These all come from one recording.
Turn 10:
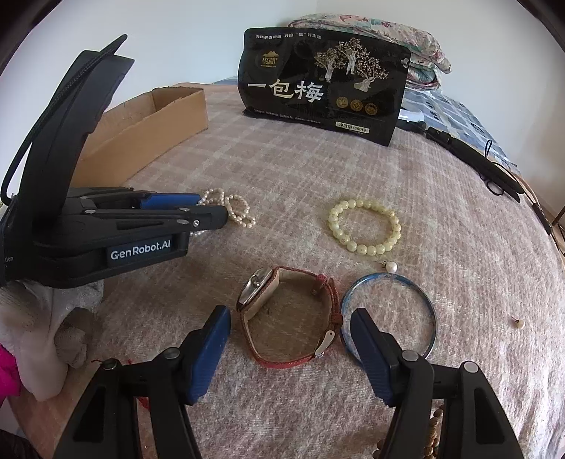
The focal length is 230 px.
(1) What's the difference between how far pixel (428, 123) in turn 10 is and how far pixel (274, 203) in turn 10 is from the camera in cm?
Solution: Roughly 23.8 cm farther from the camera.
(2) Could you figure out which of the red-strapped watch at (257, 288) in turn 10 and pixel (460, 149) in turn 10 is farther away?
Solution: Pixel (460, 149) in turn 10 is further.
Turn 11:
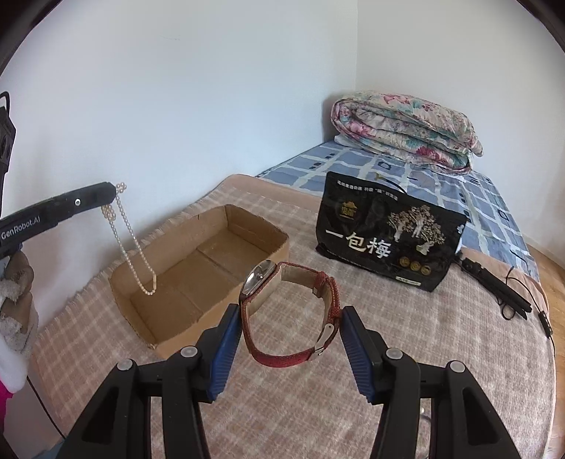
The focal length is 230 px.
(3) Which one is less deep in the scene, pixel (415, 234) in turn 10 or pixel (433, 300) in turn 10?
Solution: Pixel (433, 300) in turn 10, it seems.
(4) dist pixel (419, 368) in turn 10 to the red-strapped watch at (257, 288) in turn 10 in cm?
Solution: I'd say 9.0 cm.
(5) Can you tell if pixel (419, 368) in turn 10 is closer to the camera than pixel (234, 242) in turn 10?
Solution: Yes
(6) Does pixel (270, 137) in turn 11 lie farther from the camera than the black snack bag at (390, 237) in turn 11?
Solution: Yes
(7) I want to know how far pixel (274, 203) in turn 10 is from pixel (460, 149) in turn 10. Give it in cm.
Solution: approx 34.1 cm
